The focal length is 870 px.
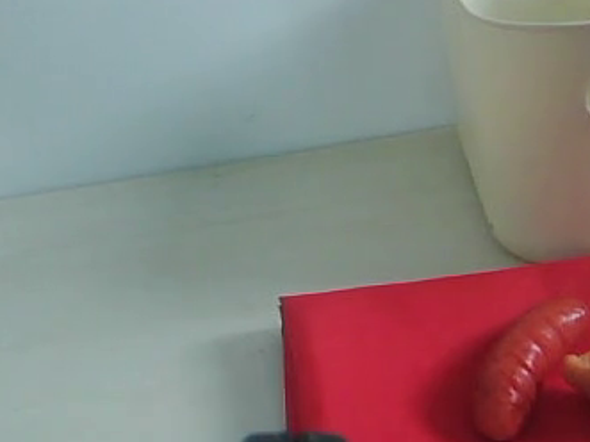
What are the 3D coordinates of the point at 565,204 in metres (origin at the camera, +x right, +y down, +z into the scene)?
(0.151, -0.009, 0.493)

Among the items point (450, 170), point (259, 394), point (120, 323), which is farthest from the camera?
point (450, 170)

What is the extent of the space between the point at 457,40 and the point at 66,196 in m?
0.342

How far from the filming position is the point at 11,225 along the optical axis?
69.4cm

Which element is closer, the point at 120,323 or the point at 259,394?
the point at 259,394

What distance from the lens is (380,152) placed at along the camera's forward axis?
2.327 ft

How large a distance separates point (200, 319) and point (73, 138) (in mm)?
261

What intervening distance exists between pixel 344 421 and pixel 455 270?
162mm

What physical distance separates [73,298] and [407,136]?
30.7 cm

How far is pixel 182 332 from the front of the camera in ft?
1.727

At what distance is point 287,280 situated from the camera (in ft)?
1.842

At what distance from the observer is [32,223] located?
692mm

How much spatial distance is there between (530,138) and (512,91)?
0.027 meters

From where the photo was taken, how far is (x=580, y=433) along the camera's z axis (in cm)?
39.1

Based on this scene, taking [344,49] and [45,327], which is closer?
[45,327]

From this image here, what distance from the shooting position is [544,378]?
0.416 meters

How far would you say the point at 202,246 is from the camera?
0.618 meters

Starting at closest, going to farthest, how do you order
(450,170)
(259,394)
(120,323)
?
(259,394)
(120,323)
(450,170)

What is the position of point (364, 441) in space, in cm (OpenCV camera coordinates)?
(3.2, 10.2, 40.2)

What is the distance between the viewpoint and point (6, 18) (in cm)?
67.8

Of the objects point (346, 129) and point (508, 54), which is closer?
point (508, 54)

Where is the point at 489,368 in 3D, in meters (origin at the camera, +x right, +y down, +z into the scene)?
(0.091, 0.069, 0.407)

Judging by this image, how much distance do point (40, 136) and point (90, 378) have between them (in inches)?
11.40
